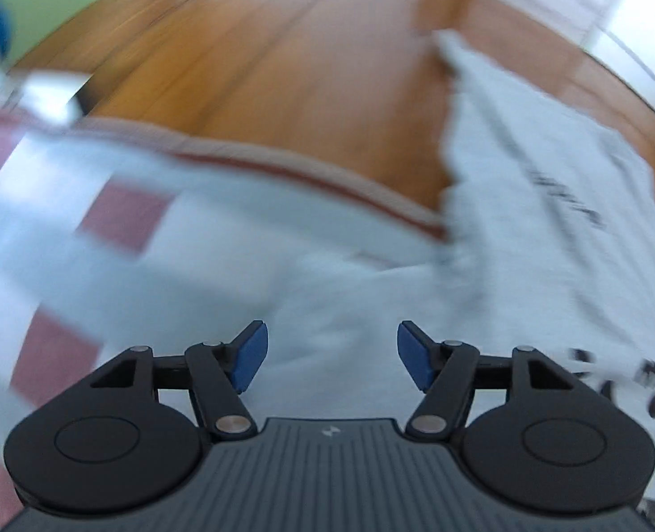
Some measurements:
### How far apart are the spot at (x=438, y=249) and the spot at (x=212, y=401) in real space, point to point?
[a] 34.3 cm [b] 18.8 cm
b

### depth of the spot at (x=160, y=127)
[a] 47.1 cm [b] 23.0 cm
b

### The spot at (x=295, y=121) is how far from the camera?
[a] 25.2 cm [b] 13.7 cm
a

### Give me the depth of the spot at (x=438, y=249).
[a] 68.8 cm [b] 22.2 cm [c] 32.4 cm [d] 47.2 cm
b

### From the camera's point of view, is the spot at (x=212, y=401) or the spot at (x=505, y=470) farther away?
[a] the spot at (x=505, y=470) [b] the spot at (x=212, y=401)
b

### Is it the case that the spot at (x=547, y=197) lies farther from the camera than the spot at (x=234, y=9)?
[a] Yes [b] No
b

### If you measured straight from the spot at (x=505, y=470) to the spot at (x=160, y=127) with a ruler, what would you get?
[a] 43.0 cm [b] 29.1 cm
b

